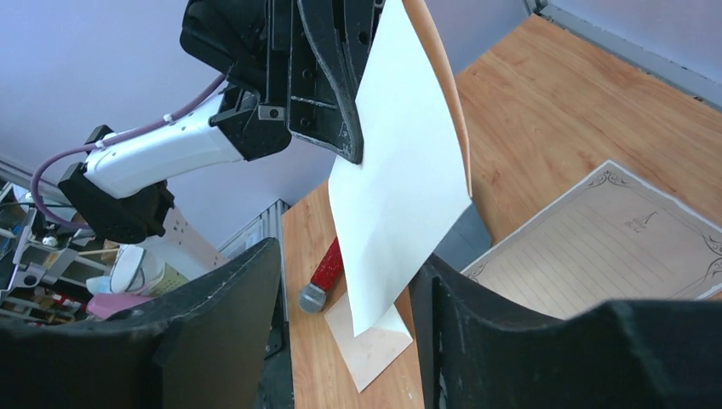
- What's the approach distance from the fingertips to the sheet at pixel (617, 243), in centimetres? Leave out the unit.
= 15.0
- Where does the sheet at pixel (617, 243) sit, left or right, with respect to the gripper?
= right
